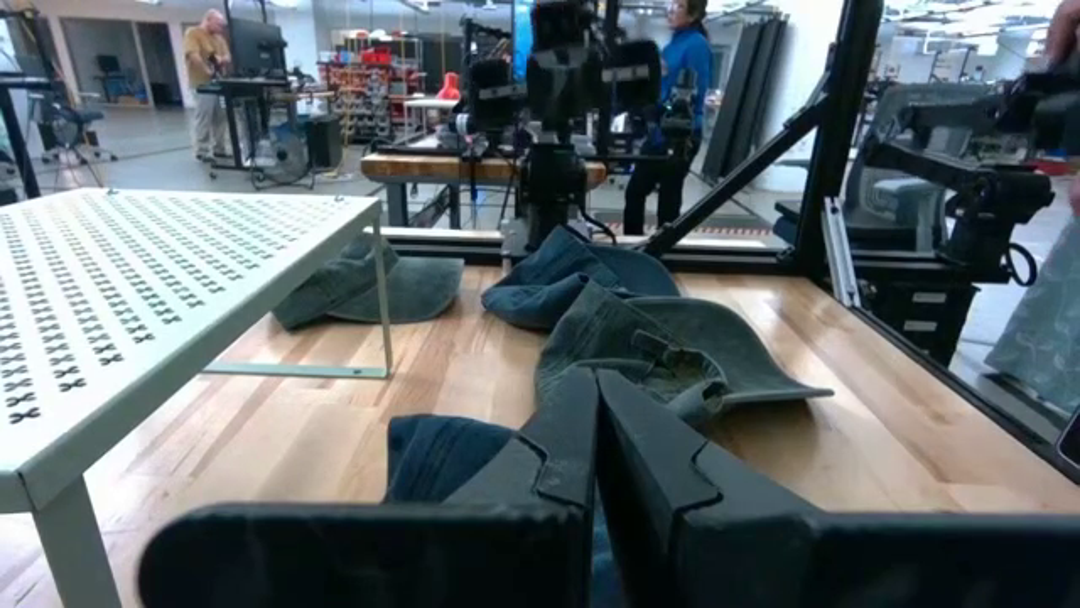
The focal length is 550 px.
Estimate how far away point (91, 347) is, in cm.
19.8
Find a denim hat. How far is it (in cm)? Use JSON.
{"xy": [530, 298], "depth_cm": 59.7}
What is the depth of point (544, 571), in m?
0.035
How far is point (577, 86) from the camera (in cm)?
54.0
